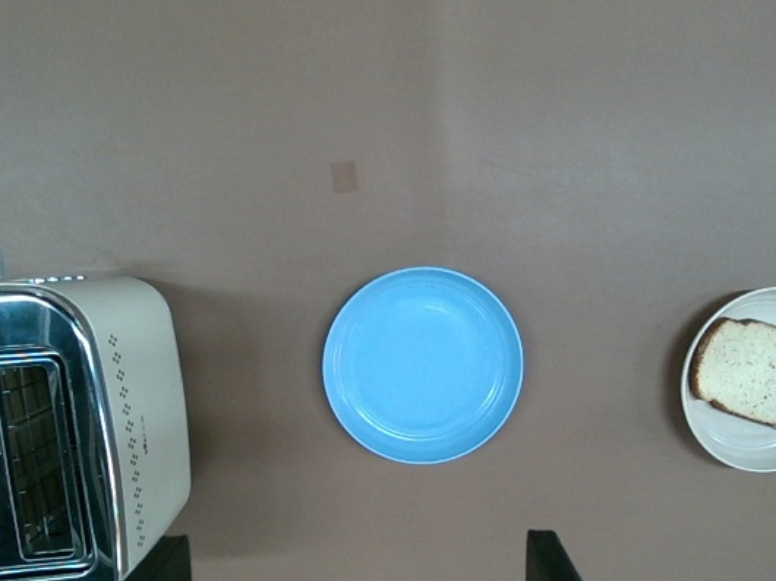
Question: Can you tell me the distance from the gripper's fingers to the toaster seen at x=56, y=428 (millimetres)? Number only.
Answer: 325

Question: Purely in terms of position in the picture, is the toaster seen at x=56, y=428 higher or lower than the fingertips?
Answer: higher

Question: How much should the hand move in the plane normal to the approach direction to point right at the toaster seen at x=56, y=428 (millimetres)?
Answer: left 230, down 26

